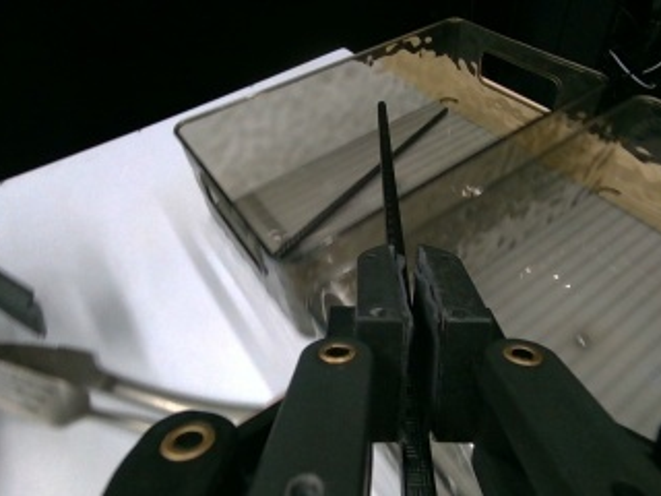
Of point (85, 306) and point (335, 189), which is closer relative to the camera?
point (85, 306)

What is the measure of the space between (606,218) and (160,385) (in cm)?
31.4

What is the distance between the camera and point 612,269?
10.89 inches

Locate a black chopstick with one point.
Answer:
[389,174]

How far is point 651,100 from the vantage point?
27.1 cm

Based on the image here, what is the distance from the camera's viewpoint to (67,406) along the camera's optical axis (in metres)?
0.262

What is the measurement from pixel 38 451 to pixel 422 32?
395mm

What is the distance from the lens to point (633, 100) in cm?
27.4

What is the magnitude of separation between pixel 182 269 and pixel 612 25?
1204mm

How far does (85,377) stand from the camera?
0.272m

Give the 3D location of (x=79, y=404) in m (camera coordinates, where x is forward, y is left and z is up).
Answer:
(0.263, 0.142, -0.088)

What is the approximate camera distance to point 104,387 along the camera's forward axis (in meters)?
0.266

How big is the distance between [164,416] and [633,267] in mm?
296

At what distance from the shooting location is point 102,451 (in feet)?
0.802

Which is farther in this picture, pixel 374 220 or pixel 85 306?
pixel 85 306

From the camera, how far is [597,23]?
1052mm

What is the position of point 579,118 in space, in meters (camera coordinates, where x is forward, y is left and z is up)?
(0.292, -0.168, 0.087)
